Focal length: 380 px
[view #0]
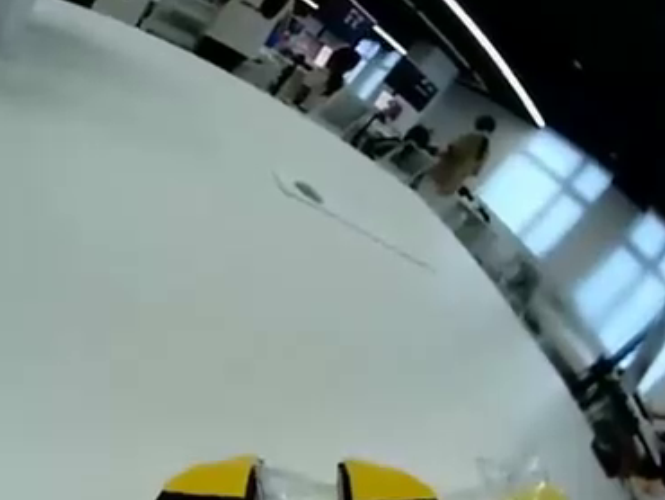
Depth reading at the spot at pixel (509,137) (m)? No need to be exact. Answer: The spot at pixel (509,137) is at a depth of 5.2 meters.
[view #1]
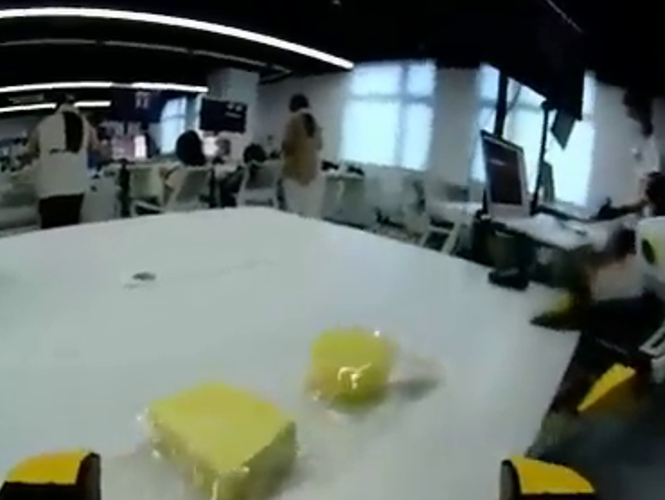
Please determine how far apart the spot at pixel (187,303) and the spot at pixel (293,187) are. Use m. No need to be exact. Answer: The distance separating the spot at pixel (187,303) and the spot at pixel (293,187) is roughly 3.4 meters.
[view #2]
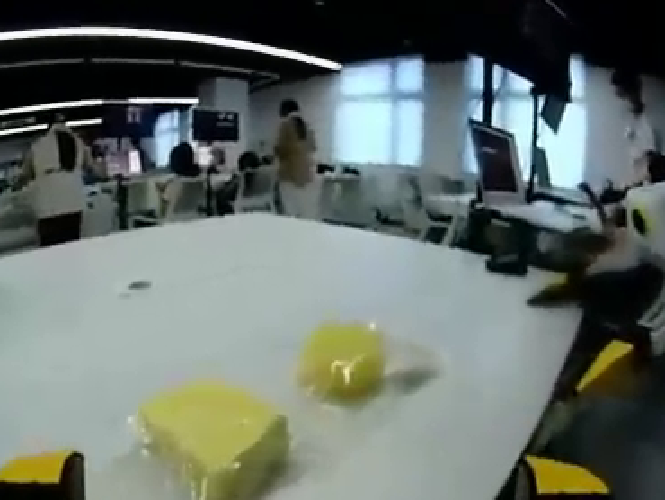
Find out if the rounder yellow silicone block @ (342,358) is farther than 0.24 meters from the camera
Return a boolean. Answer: True
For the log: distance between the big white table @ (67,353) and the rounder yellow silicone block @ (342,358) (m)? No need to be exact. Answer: The real-world distance between the big white table @ (67,353) and the rounder yellow silicone block @ (342,358) is approximately 0.3 meters.
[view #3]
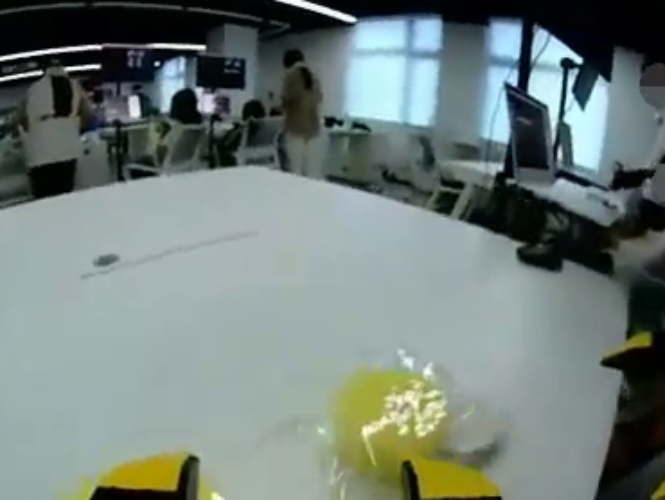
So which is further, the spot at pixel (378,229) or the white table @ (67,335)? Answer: Depth comparison of the spot at pixel (378,229) and the white table @ (67,335): the farther is the spot at pixel (378,229).
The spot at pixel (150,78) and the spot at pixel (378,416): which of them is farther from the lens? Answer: Checking the spot at pixel (150,78) against the spot at pixel (378,416), the farther from the camera turns out to be the spot at pixel (150,78).
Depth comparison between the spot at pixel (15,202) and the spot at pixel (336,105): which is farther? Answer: Seen from the camera, of the spot at pixel (15,202) and the spot at pixel (336,105) the further one is the spot at pixel (336,105).
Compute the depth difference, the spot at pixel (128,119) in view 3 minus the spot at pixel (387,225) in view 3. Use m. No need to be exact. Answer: The depth of the spot at pixel (128,119) in view 3 minus the depth of the spot at pixel (387,225) in view 3 comes out to 2.1 meters.
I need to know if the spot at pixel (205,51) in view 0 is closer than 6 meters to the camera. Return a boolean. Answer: True
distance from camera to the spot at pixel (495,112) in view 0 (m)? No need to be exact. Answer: The spot at pixel (495,112) in view 0 lies at roughly 5.4 meters from the camera.
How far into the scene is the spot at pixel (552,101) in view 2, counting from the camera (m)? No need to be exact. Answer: The spot at pixel (552,101) in view 2 lies at roughly 1.5 meters from the camera.
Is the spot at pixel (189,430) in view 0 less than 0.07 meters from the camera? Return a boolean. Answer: False
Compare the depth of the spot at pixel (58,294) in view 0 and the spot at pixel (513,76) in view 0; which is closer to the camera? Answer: Between the spot at pixel (58,294) in view 0 and the spot at pixel (513,76) in view 0, the lens is nearest to the spot at pixel (58,294) in view 0.
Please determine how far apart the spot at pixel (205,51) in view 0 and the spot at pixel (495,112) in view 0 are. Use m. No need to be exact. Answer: The 3D distance between the spot at pixel (205,51) in view 0 and the spot at pixel (495,112) in view 0 comes to 4.8 meters.
